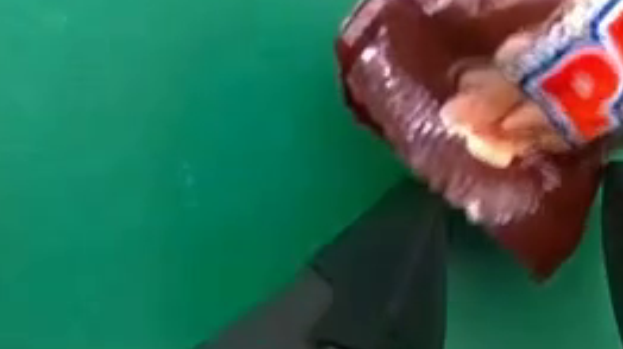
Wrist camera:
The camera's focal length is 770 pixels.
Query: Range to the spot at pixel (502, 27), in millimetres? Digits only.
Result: 85
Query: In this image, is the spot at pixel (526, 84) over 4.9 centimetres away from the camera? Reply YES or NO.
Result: YES.
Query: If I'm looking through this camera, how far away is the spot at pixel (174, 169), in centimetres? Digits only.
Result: 10.9
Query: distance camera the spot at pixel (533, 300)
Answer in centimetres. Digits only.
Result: 11.2
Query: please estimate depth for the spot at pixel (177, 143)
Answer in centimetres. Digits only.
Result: 10.8
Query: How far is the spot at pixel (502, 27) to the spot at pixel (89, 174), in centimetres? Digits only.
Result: 5.8
